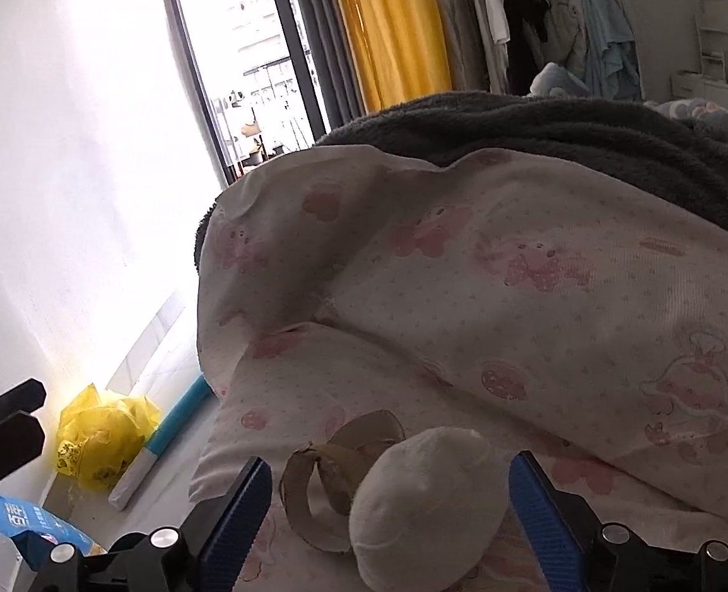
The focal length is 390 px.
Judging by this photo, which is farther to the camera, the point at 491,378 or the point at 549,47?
the point at 549,47

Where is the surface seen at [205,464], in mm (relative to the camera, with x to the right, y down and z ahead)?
(-116, 116, 242)

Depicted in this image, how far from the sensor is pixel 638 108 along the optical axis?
25.2 centimetres

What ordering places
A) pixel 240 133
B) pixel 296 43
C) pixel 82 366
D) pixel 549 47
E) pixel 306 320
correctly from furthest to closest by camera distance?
1. pixel 240 133
2. pixel 296 43
3. pixel 549 47
4. pixel 82 366
5. pixel 306 320

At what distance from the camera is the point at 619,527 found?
0.200 ft

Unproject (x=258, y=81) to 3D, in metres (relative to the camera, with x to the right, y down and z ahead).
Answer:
(-0.828, -1.688, 2.616)

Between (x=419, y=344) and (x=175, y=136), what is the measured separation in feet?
6.555

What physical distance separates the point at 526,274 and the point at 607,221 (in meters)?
0.070

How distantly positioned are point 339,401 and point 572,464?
0.513 feet

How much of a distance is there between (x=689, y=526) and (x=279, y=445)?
0.806 feet

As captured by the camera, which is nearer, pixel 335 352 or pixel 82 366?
pixel 335 352

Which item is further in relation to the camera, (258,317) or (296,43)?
(296,43)

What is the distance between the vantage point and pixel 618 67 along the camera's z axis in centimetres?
125.7

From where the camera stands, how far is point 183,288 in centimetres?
162.8

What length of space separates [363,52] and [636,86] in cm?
129.7

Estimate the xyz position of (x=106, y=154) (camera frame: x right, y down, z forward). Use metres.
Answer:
(-1.008, -0.595, 1.208)

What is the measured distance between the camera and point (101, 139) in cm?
118.4

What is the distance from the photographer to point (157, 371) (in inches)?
48.27

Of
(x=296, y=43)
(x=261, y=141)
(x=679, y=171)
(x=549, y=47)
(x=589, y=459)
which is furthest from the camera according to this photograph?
(x=261, y=141)

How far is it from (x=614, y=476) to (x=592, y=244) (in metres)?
0.130

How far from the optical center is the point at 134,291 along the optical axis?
130.9cm

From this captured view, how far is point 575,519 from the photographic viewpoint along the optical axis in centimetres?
6.9

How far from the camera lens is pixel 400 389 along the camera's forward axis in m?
0.258
